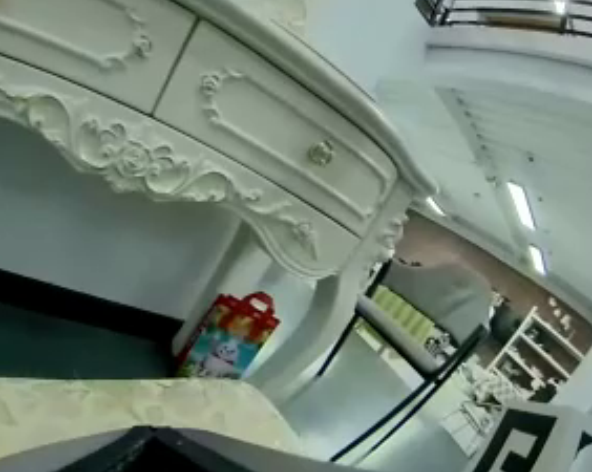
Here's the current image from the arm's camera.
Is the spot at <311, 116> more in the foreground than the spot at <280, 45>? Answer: Nope.
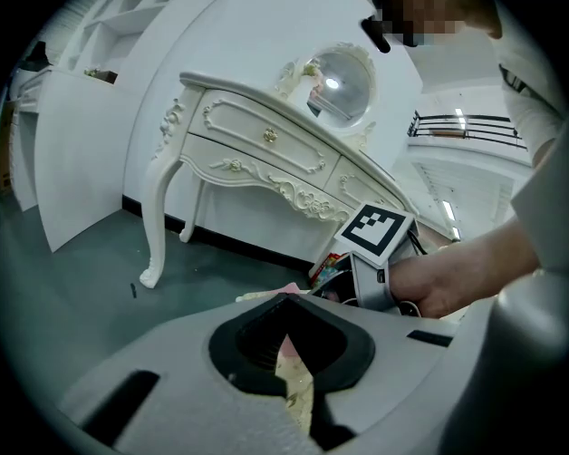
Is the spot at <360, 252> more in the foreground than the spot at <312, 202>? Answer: Yep.
